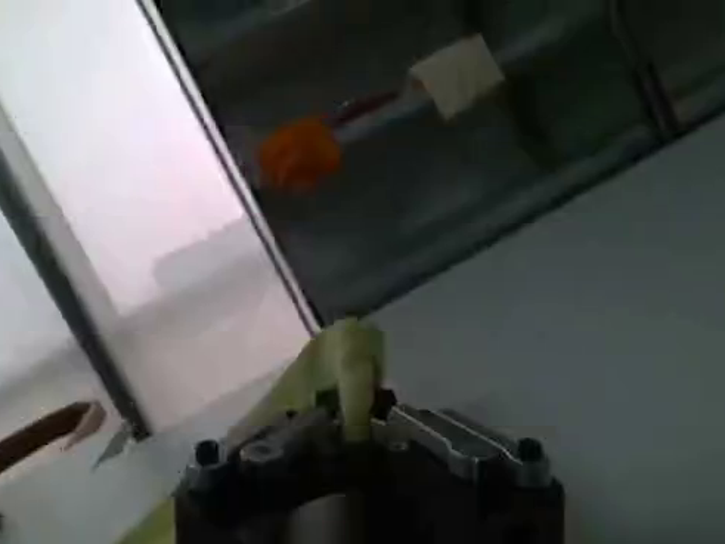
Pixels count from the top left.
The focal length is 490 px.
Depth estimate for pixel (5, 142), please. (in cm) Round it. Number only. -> 151
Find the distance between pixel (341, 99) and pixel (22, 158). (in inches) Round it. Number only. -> 42
